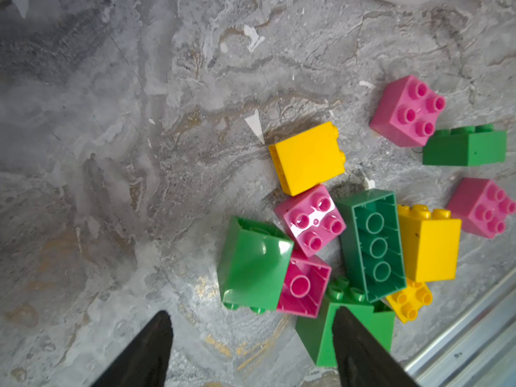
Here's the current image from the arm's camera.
[request] Please tell me the depth of the green lego at [252, 262] as seen from the camera.
[reply] Around 126 mm
[request] Find the left/right offset of the green lego at [252, 262] relative to the tips of the gripper.
[reply] 2 mm to the right
